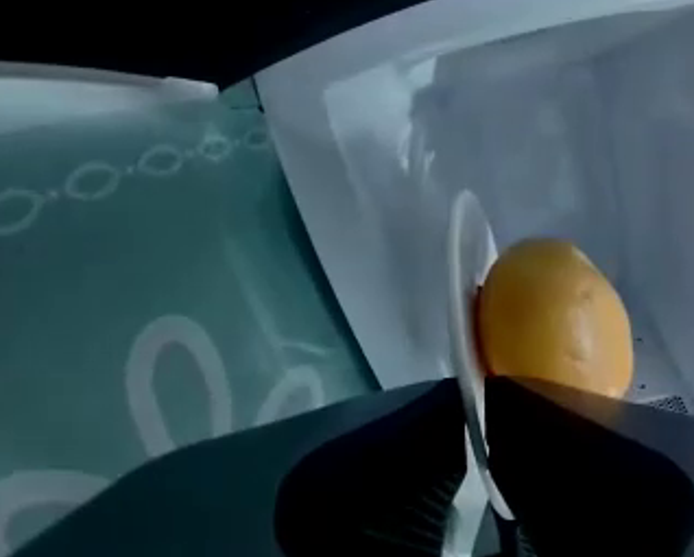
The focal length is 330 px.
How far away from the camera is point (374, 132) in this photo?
128 mm

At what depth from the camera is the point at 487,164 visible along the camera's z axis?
0.343m

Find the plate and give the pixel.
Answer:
[470, 291]

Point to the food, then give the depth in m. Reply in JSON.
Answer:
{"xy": [553, 320], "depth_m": 0.101}

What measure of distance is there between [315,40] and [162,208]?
0.255 feet

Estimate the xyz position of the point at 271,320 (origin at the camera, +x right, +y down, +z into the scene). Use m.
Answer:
(-0.033, 0.018, 0.152)

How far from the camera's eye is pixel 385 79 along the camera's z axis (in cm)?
11.4

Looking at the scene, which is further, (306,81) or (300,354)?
(300,354)

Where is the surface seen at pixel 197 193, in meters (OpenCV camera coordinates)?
(-0.057, -0.030, 0.126)

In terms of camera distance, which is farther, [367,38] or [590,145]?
[590,145]

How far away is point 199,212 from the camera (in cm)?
12.7

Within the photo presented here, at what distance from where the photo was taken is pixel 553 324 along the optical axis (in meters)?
0.101

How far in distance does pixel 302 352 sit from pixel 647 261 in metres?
0.330

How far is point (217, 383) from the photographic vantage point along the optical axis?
12.6 centimetres

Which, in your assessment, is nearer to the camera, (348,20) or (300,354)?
(348,20)

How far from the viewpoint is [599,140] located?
0.272m

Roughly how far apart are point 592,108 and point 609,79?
0.161 feet

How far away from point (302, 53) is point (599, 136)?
0.342 m

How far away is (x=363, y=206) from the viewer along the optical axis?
0.144 meters
